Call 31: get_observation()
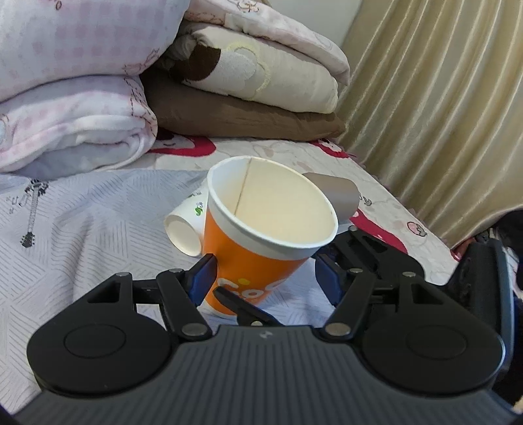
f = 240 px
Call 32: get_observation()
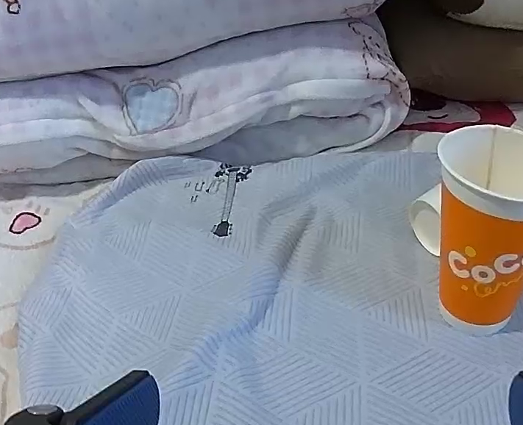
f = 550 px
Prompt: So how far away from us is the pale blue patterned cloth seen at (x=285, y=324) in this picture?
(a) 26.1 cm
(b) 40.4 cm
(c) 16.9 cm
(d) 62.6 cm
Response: b

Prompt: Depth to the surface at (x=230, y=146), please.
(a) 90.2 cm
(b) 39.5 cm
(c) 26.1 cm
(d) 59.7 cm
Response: d

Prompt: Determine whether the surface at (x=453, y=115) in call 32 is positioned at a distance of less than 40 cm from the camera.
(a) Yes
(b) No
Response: b

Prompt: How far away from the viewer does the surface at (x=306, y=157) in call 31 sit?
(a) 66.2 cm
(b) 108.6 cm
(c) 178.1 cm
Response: a

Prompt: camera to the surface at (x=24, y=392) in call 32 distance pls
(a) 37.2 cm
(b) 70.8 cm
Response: a

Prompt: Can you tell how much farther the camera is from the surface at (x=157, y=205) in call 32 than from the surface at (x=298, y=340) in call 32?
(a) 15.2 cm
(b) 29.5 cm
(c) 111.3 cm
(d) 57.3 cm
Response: a

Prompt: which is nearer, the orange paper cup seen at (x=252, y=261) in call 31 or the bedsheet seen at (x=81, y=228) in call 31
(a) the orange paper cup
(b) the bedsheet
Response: a

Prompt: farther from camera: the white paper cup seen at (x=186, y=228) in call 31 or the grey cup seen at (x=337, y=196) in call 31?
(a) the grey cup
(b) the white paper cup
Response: a

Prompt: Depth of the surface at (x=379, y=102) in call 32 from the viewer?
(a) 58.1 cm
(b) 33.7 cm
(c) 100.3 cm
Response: a

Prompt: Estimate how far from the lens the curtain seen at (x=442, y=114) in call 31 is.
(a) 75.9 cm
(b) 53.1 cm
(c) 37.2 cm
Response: a

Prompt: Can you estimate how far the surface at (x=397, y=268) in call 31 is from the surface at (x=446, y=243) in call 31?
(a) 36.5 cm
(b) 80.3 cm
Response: b

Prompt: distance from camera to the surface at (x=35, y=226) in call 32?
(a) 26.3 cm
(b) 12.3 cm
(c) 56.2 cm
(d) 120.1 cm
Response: c

